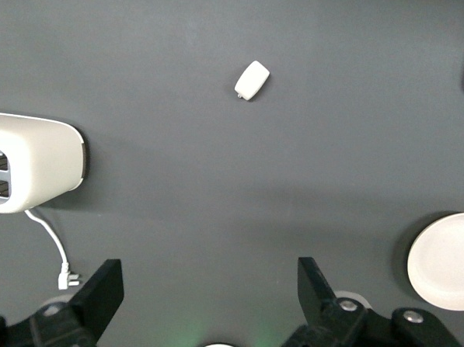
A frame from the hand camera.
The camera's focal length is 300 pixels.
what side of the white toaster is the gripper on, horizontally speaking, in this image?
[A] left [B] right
[B] right

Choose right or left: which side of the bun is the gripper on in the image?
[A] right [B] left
[B] left

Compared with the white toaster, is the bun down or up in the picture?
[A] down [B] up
[B] up

